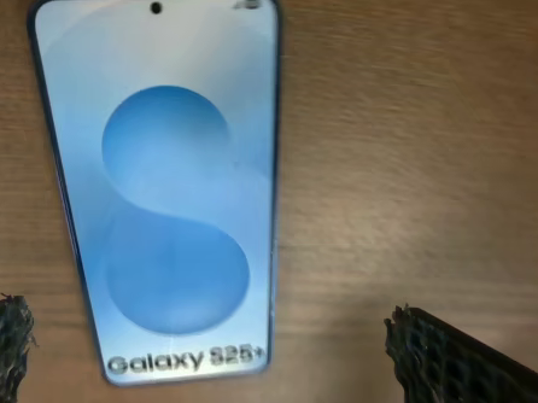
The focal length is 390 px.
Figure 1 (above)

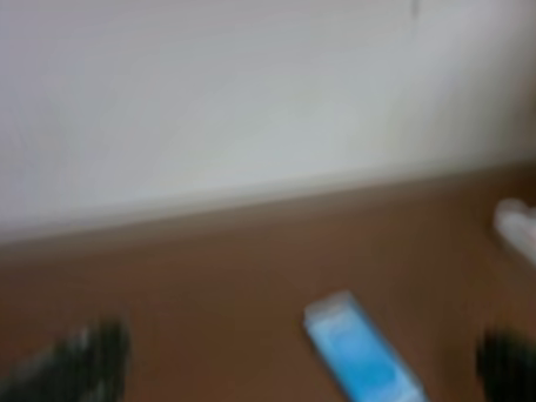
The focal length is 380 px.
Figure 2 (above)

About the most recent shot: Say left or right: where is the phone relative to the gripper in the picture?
right
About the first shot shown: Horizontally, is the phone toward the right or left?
left
